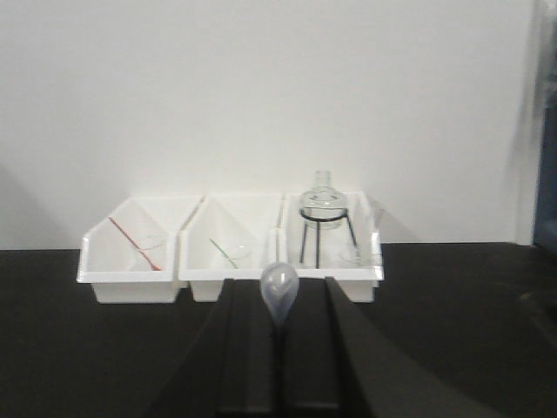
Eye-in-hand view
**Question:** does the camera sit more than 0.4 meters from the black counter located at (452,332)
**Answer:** Yep

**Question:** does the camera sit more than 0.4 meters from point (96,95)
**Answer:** Yep

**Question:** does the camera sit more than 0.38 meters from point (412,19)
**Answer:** Yep

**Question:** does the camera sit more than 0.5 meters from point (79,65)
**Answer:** Yep

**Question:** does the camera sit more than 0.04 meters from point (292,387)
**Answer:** Yep

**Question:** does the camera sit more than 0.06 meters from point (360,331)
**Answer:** Yep

